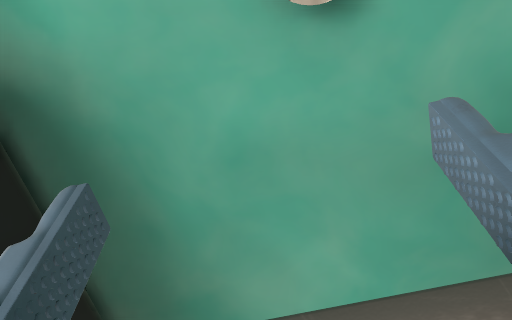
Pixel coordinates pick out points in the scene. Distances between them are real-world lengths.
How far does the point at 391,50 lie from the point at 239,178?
0.09 m

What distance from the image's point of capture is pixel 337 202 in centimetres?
21.9

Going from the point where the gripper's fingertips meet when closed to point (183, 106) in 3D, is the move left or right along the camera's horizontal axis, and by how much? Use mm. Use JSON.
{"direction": "left", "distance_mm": 31}

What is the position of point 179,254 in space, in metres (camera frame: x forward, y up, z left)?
(0.233, -0.047, 0.038)

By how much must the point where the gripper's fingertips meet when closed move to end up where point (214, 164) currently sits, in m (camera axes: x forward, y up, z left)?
(0.057, 0.001, 0.019)

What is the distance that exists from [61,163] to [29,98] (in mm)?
32

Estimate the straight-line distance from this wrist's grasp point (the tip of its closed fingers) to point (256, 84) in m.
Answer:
0.05

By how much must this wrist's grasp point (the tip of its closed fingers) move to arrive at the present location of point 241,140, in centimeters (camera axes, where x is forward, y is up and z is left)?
(5.1, 1.2, 0.7)

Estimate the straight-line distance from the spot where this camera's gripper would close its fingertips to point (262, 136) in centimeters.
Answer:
5.2

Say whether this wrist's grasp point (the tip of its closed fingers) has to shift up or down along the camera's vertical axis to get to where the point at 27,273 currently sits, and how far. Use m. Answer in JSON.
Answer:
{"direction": "down", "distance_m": 0.025}

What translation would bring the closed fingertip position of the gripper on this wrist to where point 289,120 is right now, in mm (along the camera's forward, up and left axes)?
(47, 20, -14)

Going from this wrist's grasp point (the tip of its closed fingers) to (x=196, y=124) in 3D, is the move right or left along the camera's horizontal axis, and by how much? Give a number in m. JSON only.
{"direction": "left", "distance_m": 0.026}

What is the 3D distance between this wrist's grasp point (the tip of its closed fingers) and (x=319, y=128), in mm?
58

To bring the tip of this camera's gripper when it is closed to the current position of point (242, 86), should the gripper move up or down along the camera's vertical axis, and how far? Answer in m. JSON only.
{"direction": "up", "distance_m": 0.033}

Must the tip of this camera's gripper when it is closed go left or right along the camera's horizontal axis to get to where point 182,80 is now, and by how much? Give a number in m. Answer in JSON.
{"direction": "left", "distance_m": 0.031}

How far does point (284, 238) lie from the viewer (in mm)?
229

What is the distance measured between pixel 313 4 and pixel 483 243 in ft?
0.49

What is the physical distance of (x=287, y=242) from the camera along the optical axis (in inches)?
9.06

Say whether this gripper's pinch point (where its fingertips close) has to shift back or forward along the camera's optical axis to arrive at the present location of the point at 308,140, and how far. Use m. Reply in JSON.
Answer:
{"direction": "forward", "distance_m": 0.051}

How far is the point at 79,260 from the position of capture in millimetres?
137
